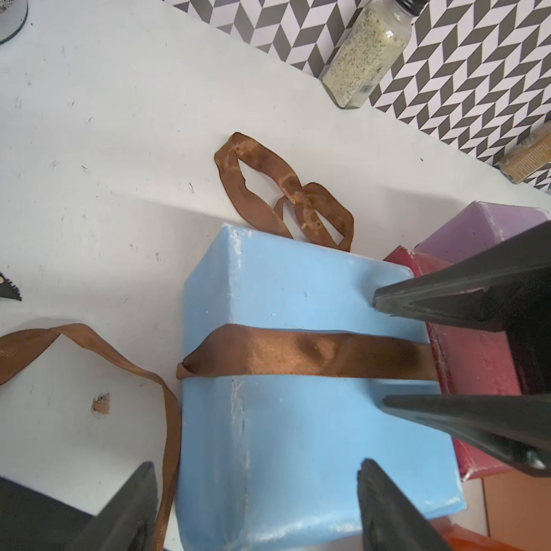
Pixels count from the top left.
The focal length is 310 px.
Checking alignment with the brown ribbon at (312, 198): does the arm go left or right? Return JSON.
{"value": "right"}

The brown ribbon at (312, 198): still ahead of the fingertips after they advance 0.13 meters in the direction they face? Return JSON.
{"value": true}

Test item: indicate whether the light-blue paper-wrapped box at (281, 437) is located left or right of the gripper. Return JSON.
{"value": "right"}

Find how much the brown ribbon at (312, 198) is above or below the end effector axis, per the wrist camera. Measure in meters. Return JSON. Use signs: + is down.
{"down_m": -0.022}

